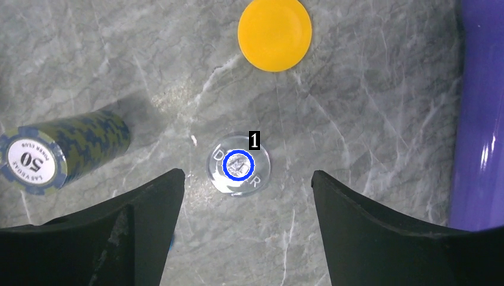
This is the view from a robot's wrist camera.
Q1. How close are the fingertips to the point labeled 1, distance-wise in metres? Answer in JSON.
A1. {"result_m": 0.055}

